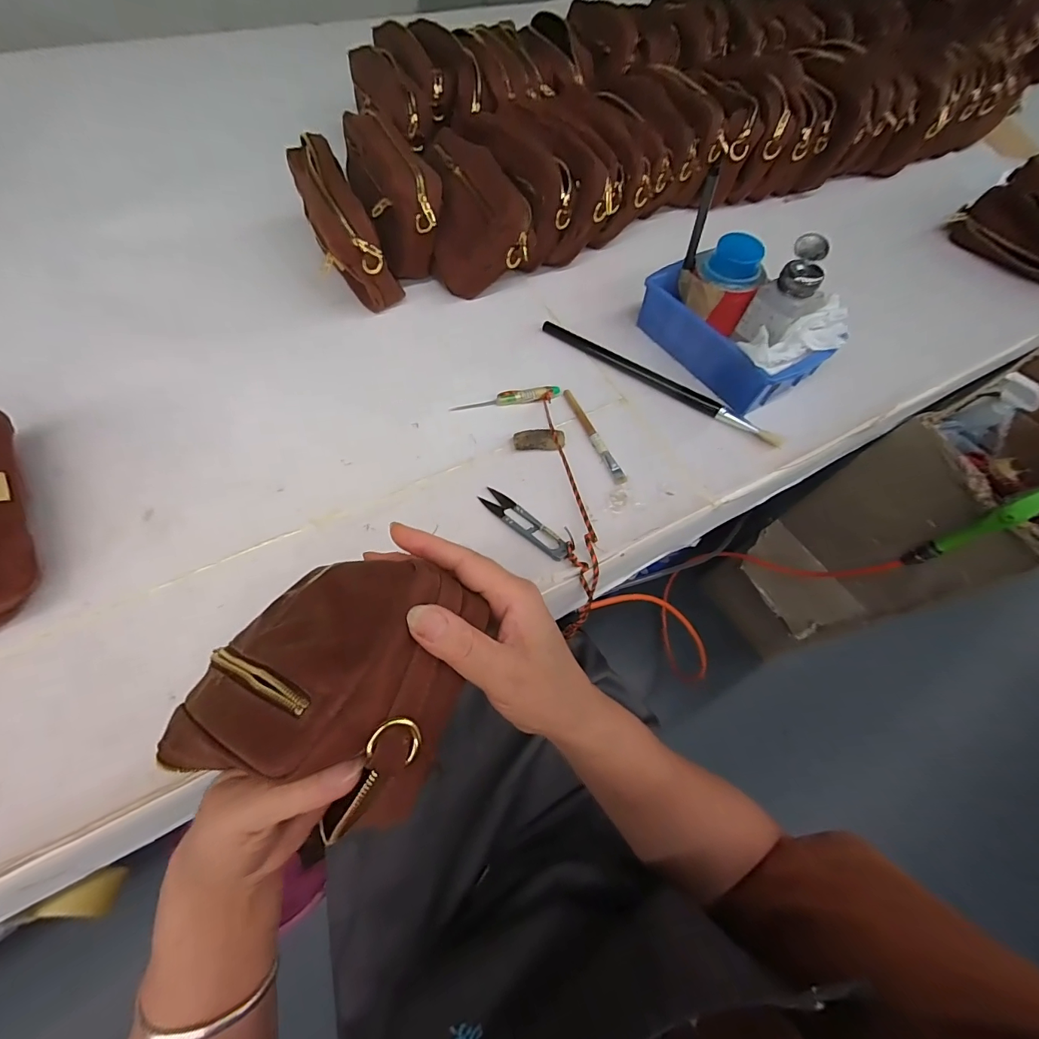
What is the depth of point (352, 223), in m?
0.495
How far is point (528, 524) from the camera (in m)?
0.410
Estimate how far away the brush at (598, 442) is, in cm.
47.5
